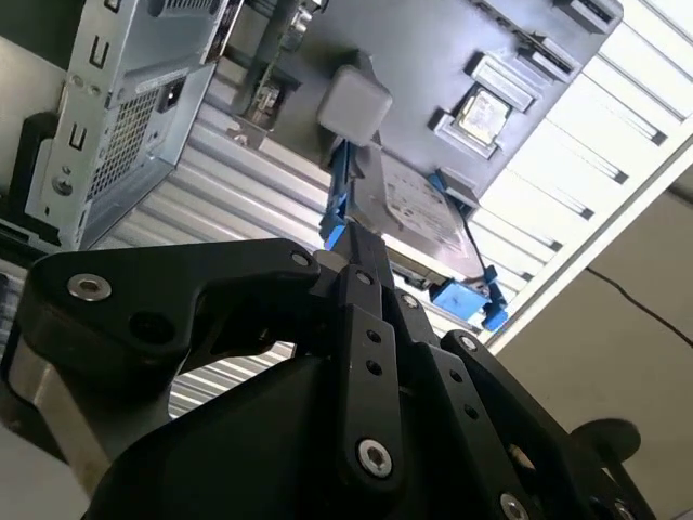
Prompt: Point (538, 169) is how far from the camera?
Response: 36.5 centimeters

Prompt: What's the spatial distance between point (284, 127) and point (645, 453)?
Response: 224.2 centimeters

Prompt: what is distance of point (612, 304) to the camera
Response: 142.8 centimeters

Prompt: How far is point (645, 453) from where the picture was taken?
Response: 184.9 centimeters

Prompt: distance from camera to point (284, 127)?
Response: 34.2 centimeters

